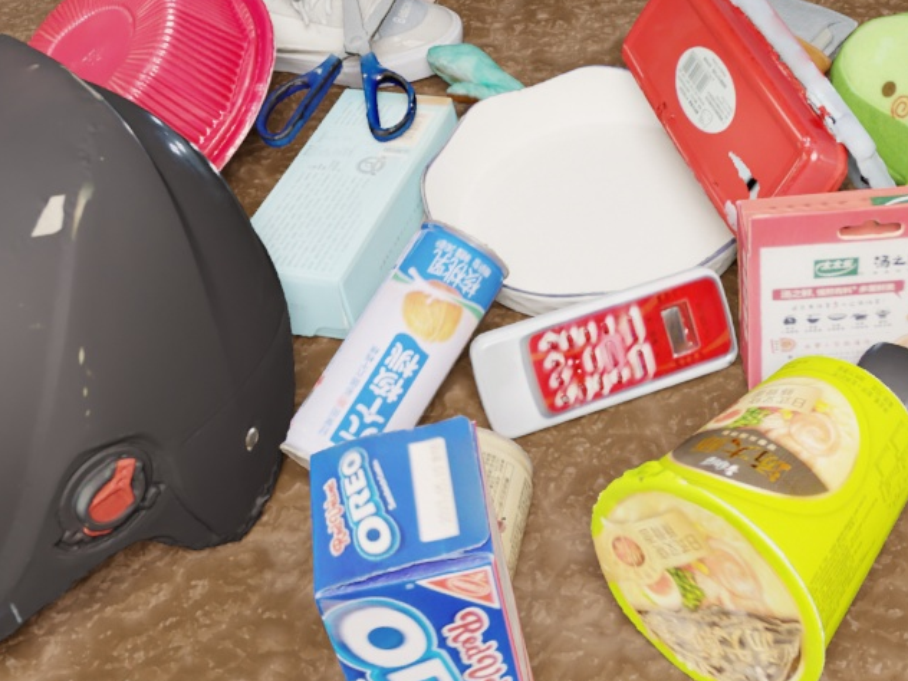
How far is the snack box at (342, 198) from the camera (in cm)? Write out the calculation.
Endpoints: (450, 101), (292, 330)
True size ~ 16.5 cm
Size in the image = sqrt((450 - 292)**2 + (330 - 101)**2) = 278 px
Focal length ~ 1320 px
Distance from the camera = focal length * true size / size in the image = 1320 * 16.5 / 278 = 78.3 cm
